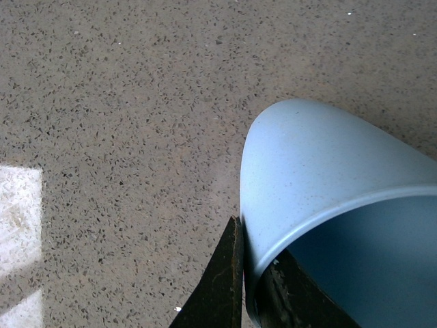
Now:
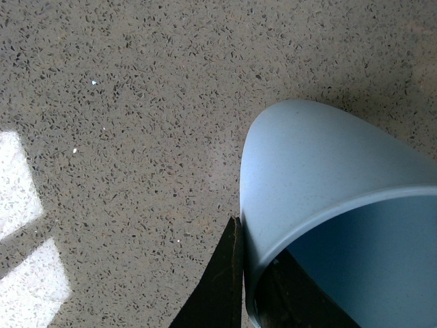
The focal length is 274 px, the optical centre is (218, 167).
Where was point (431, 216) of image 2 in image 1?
moved
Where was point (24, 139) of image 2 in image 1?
hidden
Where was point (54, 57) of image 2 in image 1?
hidden
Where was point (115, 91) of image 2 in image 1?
hidden
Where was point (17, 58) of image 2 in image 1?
hidden
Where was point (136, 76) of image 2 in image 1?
hidden
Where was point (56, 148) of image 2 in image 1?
hidden
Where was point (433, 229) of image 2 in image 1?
moved
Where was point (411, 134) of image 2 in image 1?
out of view
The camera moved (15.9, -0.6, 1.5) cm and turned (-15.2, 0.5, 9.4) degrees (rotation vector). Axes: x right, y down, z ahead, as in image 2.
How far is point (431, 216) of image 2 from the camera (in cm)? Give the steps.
Match in image 1: it moved, so can't triangulate
Estimated depth ≈ 10.9 cm
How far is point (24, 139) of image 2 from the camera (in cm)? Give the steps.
Match in image 1: hidden, so can't triangulate
Estimated depth ≈ 17.4 cm
